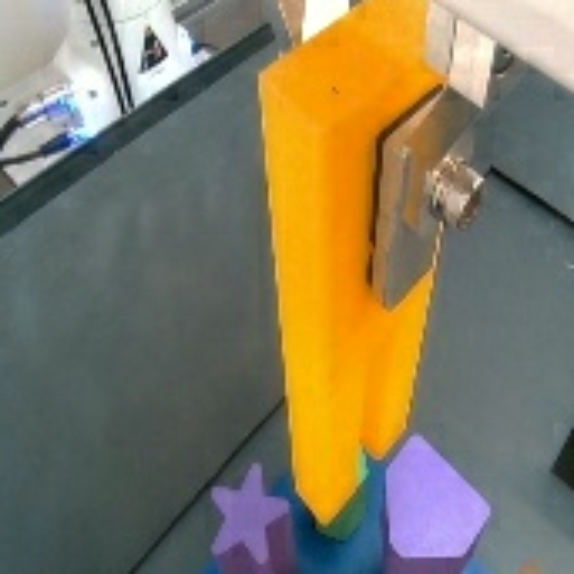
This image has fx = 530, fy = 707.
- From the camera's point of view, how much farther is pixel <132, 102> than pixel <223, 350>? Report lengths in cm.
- About 14.0 centimeters.
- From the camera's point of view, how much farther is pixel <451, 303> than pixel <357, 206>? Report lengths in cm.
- About 40.5 centimeters.
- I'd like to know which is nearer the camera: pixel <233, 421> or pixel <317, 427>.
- Pixel <317, 427> is closest.
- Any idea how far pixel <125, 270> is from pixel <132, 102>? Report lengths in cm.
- approx 22.9 centimeters
